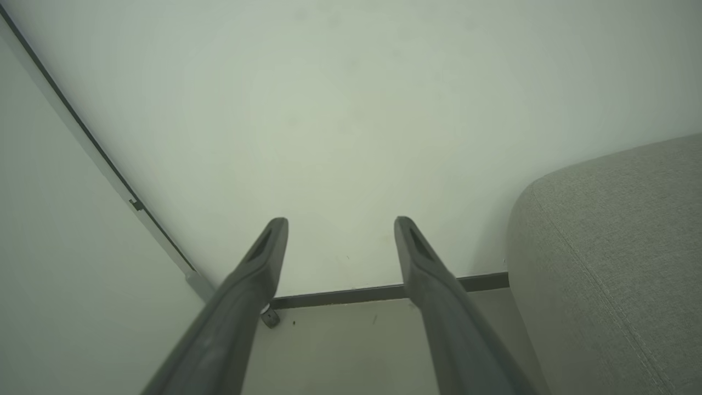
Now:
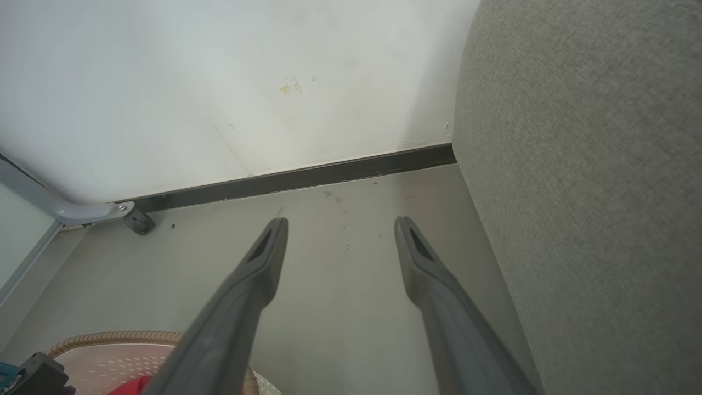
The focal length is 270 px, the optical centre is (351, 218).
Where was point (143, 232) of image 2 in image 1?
[272, 326]
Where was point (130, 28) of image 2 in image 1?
[301, 209]
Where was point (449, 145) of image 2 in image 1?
[506, 273]
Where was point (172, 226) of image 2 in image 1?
[293, 323]
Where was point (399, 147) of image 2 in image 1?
[468, 273]
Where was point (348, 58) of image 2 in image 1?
[429, 224]
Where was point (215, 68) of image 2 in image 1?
[345, 228]
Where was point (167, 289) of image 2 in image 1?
[293, 374]
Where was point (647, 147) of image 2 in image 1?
[577, 330]
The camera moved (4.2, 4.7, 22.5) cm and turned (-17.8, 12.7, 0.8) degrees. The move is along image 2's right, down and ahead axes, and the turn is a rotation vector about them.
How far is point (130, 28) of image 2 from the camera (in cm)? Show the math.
In image 1: (301, 209)
Lens distortion: too large to triangulate
Depth by eye: about 35.5 cm
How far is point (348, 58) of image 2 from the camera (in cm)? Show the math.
In image 1: (429, 224)
Lens distortion: small
Without the rotation = (429, 224) rotated by (17.8, -12.7, -0.8) degrees = (368, 138)
Parallax in y = 138 - 58 = 80 px
Pixels from centre = 138 - 218 = -80 px
Depth = (focal length * move down - pixels from centre * move ahead) / parallax = (270 * 4.7 - (-80) * 22.5) / 80 = (1269 - (-1800)) / 80 = 3069 / 80 = 38.4 cm
